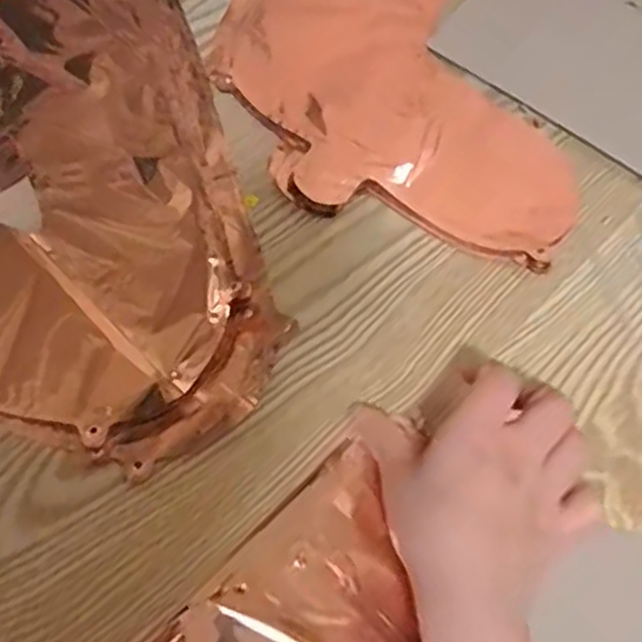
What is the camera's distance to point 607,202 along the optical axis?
20.17 inches

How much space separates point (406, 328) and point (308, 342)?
0.06m

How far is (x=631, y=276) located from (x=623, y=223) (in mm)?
37

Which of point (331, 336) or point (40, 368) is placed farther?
point (331, 336)

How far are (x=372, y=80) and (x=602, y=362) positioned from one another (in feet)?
0.77

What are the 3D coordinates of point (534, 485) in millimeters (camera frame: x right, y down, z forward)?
(92, 71, 368)

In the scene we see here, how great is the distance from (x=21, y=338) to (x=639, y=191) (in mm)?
409

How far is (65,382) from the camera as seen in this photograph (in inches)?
14.86

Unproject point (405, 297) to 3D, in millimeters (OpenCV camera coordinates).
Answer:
(48, -17, 455)

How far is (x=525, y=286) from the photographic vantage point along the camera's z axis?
474 mm

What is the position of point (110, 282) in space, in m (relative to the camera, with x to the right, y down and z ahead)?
(-0.121, -0.022, 0.404)

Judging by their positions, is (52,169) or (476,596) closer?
(476,596)

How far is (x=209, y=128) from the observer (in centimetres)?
47.1

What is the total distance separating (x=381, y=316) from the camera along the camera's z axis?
17.55 inches

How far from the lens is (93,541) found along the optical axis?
36.0cm

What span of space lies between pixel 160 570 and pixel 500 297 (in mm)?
252

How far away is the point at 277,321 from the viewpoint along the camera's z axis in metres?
0.42

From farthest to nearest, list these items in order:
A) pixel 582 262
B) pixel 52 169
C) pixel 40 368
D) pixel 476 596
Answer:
1. pixel 582 262
2. pixel 52 169
3. pixel 40 368
4. pixel 476 596

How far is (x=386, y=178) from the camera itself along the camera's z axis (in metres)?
0.48

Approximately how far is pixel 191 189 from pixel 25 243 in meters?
0.11

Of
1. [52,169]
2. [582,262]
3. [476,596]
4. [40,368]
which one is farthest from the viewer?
[582,262]

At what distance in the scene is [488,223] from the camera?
1.592ft
